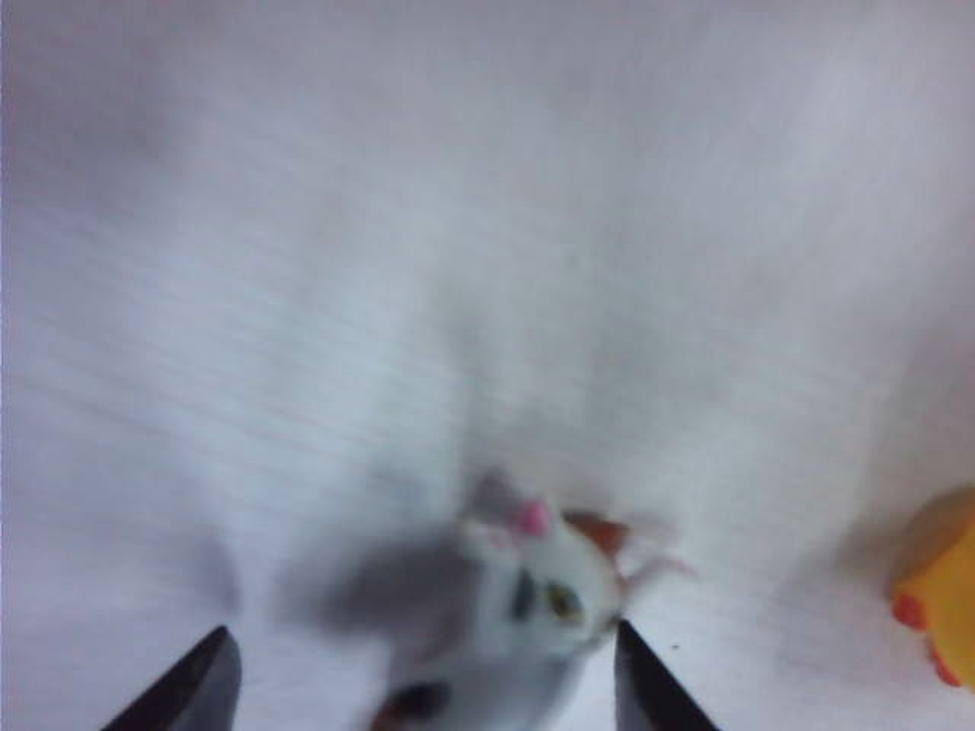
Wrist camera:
Operator: What forward distance along the approach axis separates the fingertips from the calico cat? Tell me briefly.
Robot: 1.1 centimeters ahead.
Operator: Please report the left/right offset of the calico cat from the gripper. Tell me briefly.
Robot: Roughly 1.7 centimeters to the right.
